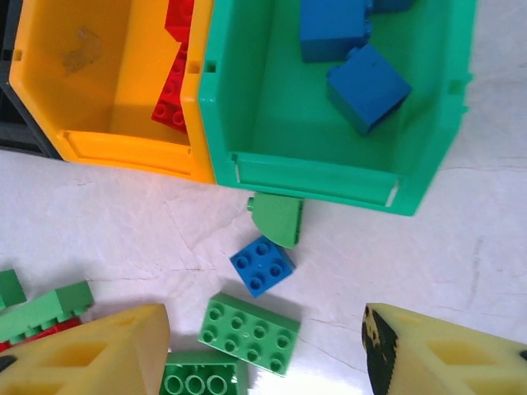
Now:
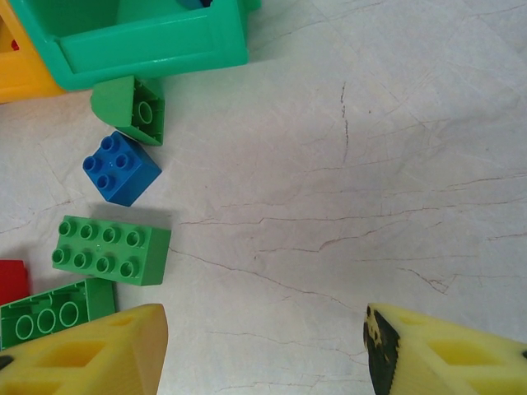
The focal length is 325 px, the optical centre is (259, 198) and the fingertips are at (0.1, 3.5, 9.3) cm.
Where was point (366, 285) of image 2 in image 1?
out of view
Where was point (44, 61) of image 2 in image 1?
[214, 166]
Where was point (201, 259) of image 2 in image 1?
[327, 354]
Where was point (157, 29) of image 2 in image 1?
[338, 174]
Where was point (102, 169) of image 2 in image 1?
[251, 267]
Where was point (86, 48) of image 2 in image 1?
[260, 168]
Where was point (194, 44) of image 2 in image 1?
[368, 194]
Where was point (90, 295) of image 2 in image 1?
[238, 376]
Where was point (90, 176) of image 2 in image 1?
[238, 271]
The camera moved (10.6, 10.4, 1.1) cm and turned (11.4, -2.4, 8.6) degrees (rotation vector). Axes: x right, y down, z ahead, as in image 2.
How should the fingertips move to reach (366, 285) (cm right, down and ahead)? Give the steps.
Match in image 1: out of view, so can't triangulate
Depth ≈ 15.3 cm
Right of the camera = (x - centre x) * depth / focal length = (366 - 259) * 15.3 / 325 = 5.0 cm
Down from the camera = (y - centre y) * depth / focal length = (285 - 198) * 15.3 / 325 = 4.1 cm
Offset = (right, down, depth) - fingertips = (5.0, 4.1, 15.3) - (0.1, 3.5, 9.3) = (4.9, 0.6, 6.0) cm
Is that point where the fingertips would close? no
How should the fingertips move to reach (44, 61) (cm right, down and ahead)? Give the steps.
Match in image 1: (214, 166)
Lens distortion: small
Without the rotation = (214, 166) rotated by (-11.4, 2.4, -8.6) degrees = (228, 237)
Disparity in x = 228 - 44 = 184 px
Pixels from centre = 228 - 259 = -31 px
Depth = (focal length * move right - pixels from centre * move ahead) / disparity = (325 * 10.6 - (-31) * 1.1) / 184 = (3445 - (-34.1)) / 184 = 3479.1 / 184 = 18.9 cm
Right of the camera ≈ -12.7 cm
Down from the camera ≈ -8.1 cm
Offset = (right, down, depth) - fingertips = (-12.7, -8.1, 18.9) - (0.1, 3.5, 9.3) = (-12.8, -11.6, 9.6) cm
Is that point where the fingertips would close? no
